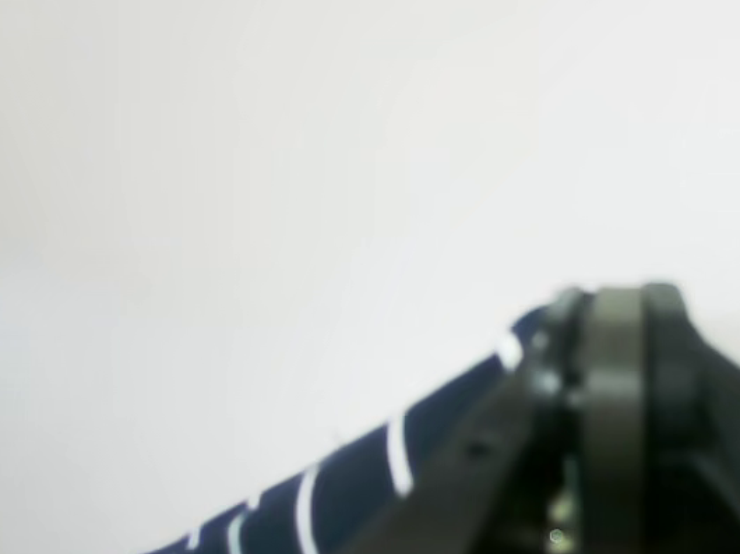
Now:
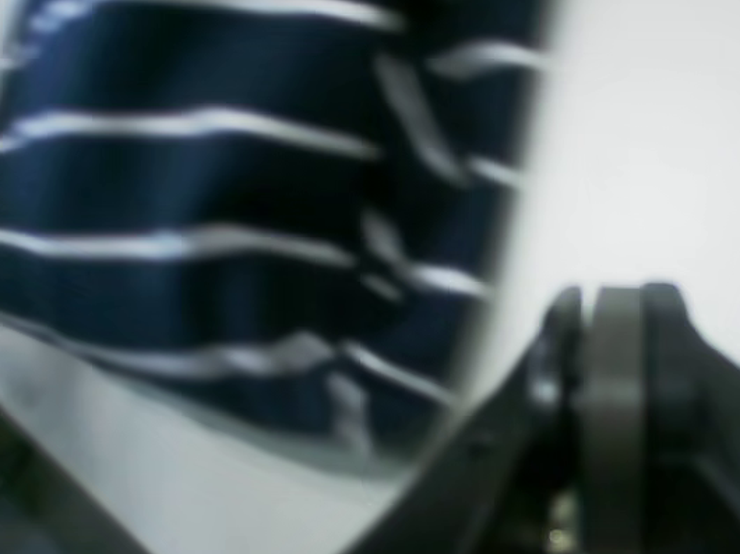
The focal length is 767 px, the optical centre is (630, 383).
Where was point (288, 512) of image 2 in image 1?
out of view
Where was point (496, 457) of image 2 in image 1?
on the gripper
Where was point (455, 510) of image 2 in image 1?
on the gripper
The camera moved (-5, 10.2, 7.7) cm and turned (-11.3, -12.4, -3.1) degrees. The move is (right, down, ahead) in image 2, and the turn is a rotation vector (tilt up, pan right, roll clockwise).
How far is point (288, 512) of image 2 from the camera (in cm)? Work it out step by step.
Match in image 1: out of view, so can't triangulate
Estimated depth ≈ 23.6 cm
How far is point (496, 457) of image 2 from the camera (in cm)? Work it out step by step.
Match in image 1: it moves with the camera, so can't triangulate
Estimated depth ≈ 8.2 cm
